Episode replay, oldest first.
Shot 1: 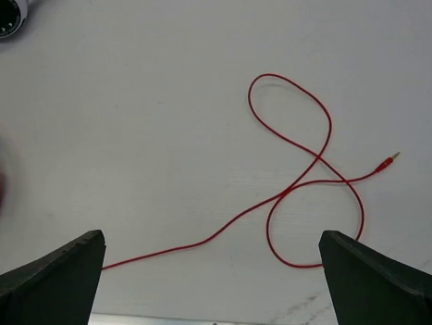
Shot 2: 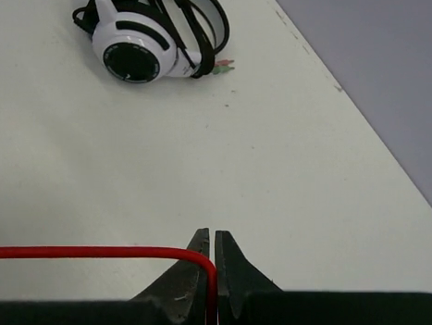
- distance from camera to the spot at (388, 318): 3.3 cm.
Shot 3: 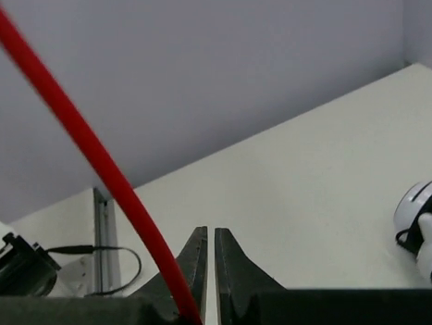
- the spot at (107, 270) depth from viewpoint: 58.7 cm.
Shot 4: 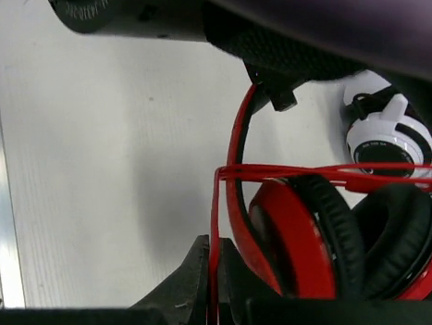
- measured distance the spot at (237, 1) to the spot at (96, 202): 32.1 cm.
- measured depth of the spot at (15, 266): 32.4 cm.
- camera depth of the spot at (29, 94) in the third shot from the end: 42.5 cm.
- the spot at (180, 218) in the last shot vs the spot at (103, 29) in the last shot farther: The spot at (180, 218) in the last shot.
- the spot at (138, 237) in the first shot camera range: 44.3 cm.
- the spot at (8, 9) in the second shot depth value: 44.3 cm.
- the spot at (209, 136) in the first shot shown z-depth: 46.9 cm.
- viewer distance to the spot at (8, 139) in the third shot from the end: 40.3 cm.
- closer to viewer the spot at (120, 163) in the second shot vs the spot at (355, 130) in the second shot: The spot at (120, 163) in the second shot.
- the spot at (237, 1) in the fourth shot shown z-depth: 6.7 cm.
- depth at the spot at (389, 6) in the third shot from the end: 49.6 cm.
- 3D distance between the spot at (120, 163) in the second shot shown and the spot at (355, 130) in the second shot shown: 38.6 cm.
